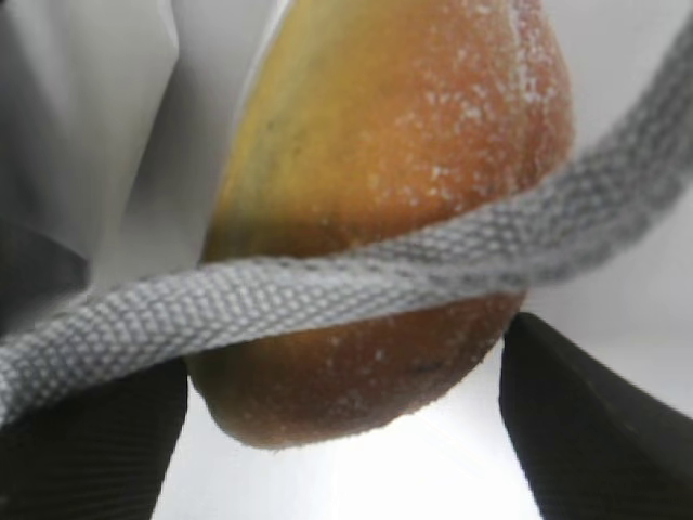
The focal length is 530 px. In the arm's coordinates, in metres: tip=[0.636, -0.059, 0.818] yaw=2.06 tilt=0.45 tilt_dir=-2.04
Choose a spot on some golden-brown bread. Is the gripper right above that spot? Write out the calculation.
Golden-brown bread: pixel (390, 163)
Where the gripper would land: (343, 351)
Offset right in the picture ≈ 0.018 m
Offset up in the picture ≈ 0.039 m
Picture right, in the arm's axes = (cos(yaw), sin(yaw)) = (cos(2.06), sin(2.06)) = (-0.470, 0.883)
Picture up, in the arm's axes = (-sin(yaw), cos(yaw)) = (-0.883, -0.470)
Move = offset right × picture right + offset up × picture up = 0.018 × (-0.470, 0.883) + 0.039 × (-0.883, -0.470) = (-0.043, -0.002) m
Goal = tip + move = (0.636, -0.059) + (-0.043, -0.002) = (0.593, -0.061) m
Distance to move = √((-0.043)² + (-0.002)²) = 0.043 m
Lined up (within 0.02 m)? 0.043 ≥ 0.02, so no
